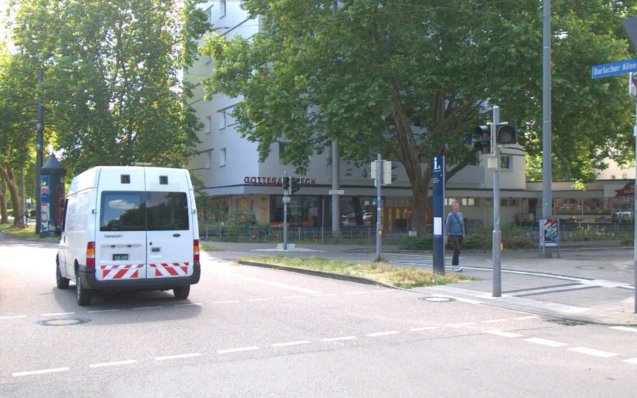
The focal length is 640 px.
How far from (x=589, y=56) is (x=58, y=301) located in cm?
2154

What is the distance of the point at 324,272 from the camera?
16.5m

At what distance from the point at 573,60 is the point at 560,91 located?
9.82 feet

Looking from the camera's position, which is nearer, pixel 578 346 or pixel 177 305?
pixel 578 346

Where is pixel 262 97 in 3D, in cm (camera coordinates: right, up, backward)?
(-252, 431, -2860)

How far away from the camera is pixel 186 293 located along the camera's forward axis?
452 inches

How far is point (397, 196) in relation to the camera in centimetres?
5003

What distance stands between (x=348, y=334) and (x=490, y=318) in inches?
103

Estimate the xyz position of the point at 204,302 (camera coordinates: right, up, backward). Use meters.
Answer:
(-1.97, -1.71, -11.08)

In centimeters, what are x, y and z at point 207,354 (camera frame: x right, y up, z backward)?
(-128, -172, -741)

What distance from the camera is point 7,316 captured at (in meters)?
10.3

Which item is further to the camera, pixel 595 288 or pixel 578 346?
pixel 595 288

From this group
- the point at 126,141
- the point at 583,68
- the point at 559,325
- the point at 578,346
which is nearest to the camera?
the point at 578,346

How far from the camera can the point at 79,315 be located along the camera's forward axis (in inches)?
410

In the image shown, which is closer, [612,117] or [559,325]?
[559,325]

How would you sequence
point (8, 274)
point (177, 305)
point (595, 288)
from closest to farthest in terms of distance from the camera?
1. point (177, 305)
2. point (595, 288)
3. point (8, 274)

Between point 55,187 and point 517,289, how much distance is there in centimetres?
3560

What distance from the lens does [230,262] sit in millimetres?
21697

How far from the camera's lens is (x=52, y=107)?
2013 inches

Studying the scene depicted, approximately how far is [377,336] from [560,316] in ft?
11.7

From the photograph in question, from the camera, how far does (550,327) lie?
29.7 ft

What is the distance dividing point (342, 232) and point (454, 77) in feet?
48.8

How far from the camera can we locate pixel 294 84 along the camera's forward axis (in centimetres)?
2933
